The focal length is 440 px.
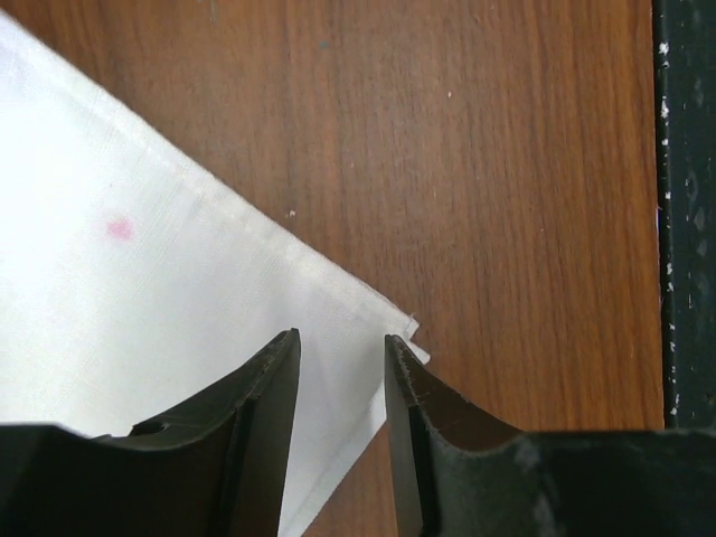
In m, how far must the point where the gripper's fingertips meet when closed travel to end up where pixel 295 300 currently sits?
0.033

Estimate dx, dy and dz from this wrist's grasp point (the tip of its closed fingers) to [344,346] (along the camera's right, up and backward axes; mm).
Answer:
(0, -5, -27)

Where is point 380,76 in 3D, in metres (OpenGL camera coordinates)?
(0.006, 0.077, -0.172)

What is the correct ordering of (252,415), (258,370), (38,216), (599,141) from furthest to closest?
(599,141)
(38,216)
(258,370)
(252,415)

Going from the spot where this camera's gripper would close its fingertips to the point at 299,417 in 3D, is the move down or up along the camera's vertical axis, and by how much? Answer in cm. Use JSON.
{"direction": "down", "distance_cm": 3.4}

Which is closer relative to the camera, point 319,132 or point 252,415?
point 252,415

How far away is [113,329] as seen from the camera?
0.165 metres

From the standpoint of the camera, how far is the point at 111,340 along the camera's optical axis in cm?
16.6

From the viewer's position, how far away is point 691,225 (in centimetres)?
18.9

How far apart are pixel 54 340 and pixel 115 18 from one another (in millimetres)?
123

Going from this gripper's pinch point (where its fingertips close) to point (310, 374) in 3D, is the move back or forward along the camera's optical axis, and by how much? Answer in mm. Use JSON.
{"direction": "forward", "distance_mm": 26}

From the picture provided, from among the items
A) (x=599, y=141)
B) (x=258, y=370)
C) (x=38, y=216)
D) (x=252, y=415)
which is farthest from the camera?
(x=599, y=141)

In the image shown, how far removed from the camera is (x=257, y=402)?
0.286 ft

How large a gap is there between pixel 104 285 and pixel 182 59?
0.091 metres

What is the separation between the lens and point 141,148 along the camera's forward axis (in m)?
0.161

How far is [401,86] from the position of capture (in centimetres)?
17.3

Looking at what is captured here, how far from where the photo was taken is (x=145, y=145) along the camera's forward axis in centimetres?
16.1

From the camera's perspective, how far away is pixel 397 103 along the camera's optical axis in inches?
6.82

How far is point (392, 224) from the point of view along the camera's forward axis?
17.7 centimetres

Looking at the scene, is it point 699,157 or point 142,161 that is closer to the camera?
point 142,161

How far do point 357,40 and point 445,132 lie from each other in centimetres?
5.0

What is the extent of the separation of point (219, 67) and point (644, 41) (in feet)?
0.575

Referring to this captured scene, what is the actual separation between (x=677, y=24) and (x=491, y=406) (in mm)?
179

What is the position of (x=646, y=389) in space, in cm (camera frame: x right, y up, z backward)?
(12.7, -5.3, -19.5)

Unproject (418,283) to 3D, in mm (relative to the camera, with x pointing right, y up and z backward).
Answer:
(22, -5, -180)

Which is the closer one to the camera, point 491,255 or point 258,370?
point 258,370
